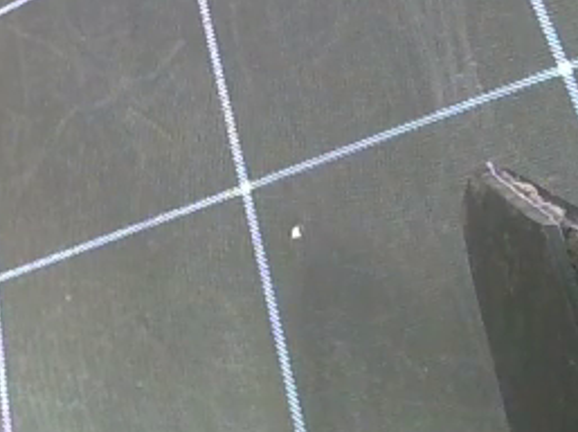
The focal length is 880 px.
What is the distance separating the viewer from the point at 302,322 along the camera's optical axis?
0.270 meters

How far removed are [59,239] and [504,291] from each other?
0.207m

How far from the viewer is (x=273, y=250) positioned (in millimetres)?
278

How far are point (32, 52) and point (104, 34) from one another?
3.4 centimetres

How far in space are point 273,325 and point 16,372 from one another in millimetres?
97

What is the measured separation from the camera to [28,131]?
12.80 inches

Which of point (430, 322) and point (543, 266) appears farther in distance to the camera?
point (430, 322)

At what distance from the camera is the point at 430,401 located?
252mm

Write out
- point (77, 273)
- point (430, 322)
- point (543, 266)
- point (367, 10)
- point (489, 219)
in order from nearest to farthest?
point (543, 266) < point (489, 219) < point (430, 322) < point (367, 10) < point (77, 273)

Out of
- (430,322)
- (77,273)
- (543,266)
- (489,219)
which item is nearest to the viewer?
(543,266)

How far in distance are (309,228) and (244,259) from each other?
0.93 inches

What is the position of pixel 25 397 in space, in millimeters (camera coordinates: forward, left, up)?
(303, 89, -61)

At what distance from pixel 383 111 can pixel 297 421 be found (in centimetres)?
9.5

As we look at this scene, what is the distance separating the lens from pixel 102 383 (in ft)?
0.960

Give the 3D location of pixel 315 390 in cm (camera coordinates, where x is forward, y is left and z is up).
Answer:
(26.5, -0.7, -4.9)

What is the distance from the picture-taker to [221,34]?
30.0cm

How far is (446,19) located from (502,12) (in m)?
0.017

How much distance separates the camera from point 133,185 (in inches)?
11.91

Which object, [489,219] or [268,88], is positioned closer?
[489,219]

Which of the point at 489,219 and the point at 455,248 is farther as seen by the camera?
the point at 455,248

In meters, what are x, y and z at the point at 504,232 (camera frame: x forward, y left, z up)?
(0.136, -0.032, -0.002)

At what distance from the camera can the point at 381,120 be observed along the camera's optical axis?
27.2 cm

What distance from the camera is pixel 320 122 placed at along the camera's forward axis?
27.9cm
